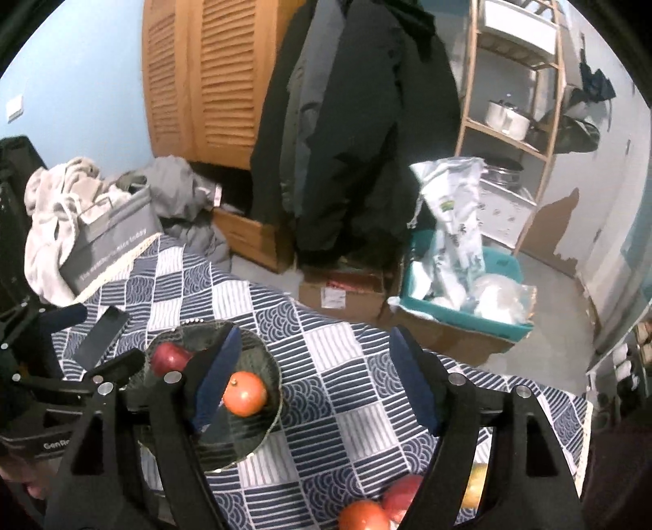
camera to the spot at pixel x=351, y=254 distance pls
Answer in centimetres. Digits only.

94.3

Need to know the nearer one: the spot at pixel x=441, y=132 or the spot at pixel x=131, y=124.

spot at pixel x=441, y=132

Please estimate how far the spot at pixel x=441, y=132 lies from the spot at pixel x=380, y=274. Answer in centimetres. Digits only.

49.9

Estimate how far from the lens the spot at pixel x=471, y=189 is. Answer in centimetres. Digits only.

51.2

What's the camera's distance to the spot at pixel x=380, y=274, in centimetres? Digits only.

84.0

What's the z-distance of the spot at pixel x=450, y=89 from the camera, in centimetres? Digits only.

56.6

Tell me the distance from the camera to the spot at pixel x=374, y=169. Answer in centimetres. Digits only.

56.0

